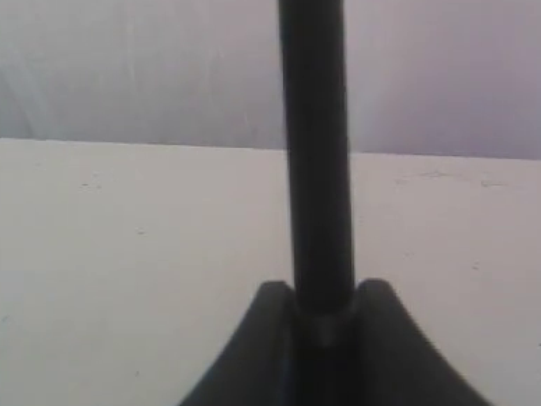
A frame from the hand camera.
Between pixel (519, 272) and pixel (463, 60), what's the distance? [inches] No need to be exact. roughly 9 in
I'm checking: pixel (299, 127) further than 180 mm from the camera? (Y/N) N.
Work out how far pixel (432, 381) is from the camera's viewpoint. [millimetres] Roughly 85 mm from the viewpoint.
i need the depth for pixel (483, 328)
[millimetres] Approximately 426 mm.
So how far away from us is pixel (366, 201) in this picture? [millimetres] 569 mm from the camera.
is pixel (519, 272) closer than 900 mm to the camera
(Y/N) Y.
